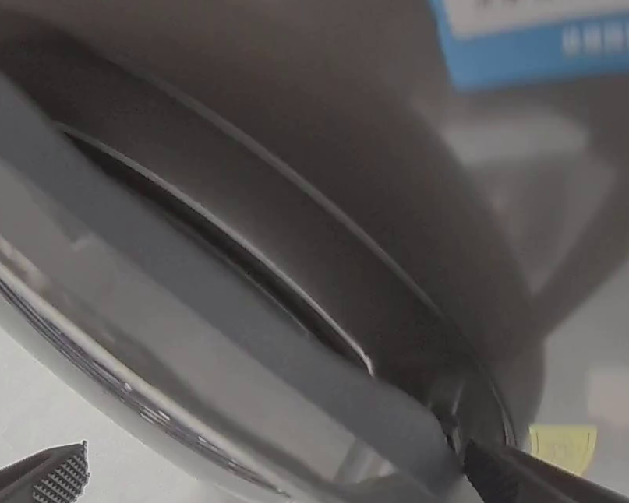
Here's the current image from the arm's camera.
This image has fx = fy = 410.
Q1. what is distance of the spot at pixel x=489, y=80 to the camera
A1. Maybe 4.7 cm.

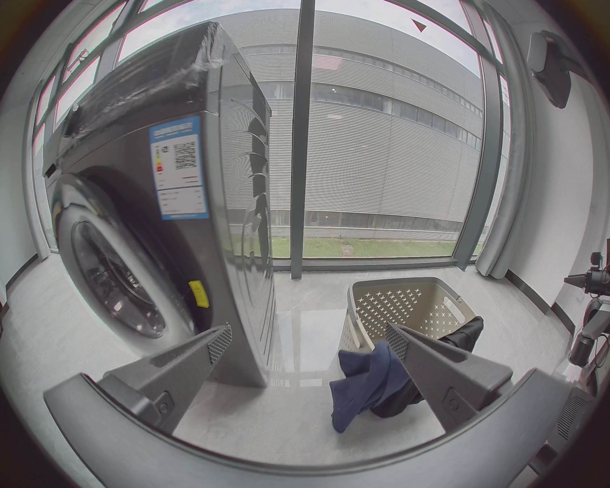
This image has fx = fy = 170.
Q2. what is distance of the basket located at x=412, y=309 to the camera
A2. Maybe 54.8 cm.

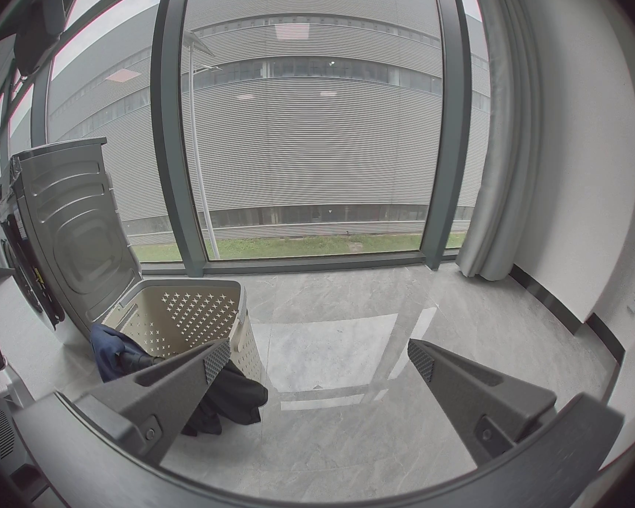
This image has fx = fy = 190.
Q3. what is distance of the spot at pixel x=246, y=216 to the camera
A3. Maybe 102.8 cm.

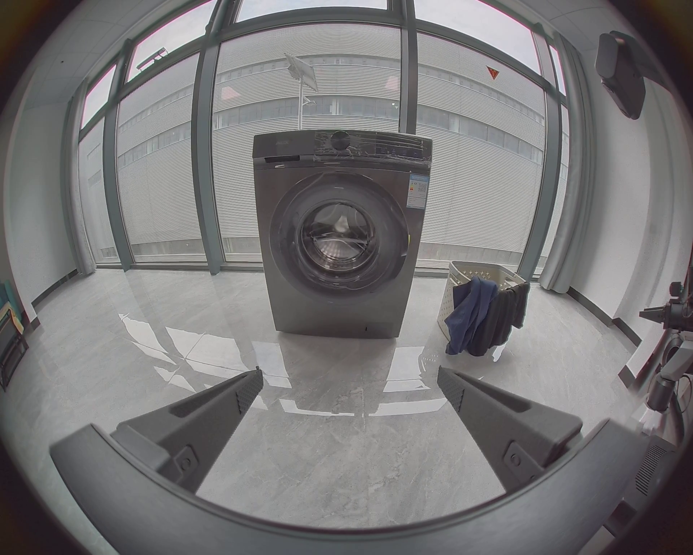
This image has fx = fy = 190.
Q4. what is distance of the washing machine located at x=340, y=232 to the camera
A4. Maybe 64.7 cm.

